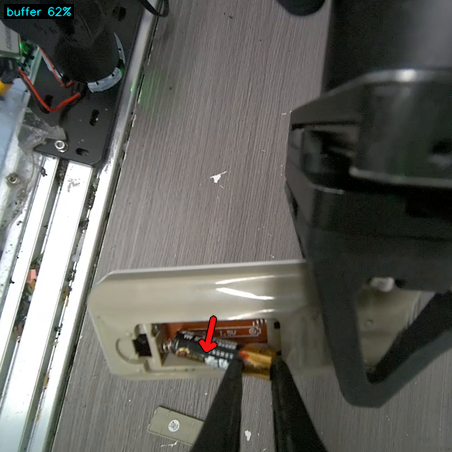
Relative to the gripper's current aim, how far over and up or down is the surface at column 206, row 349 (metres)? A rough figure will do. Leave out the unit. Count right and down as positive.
[-0.02, 0.00]
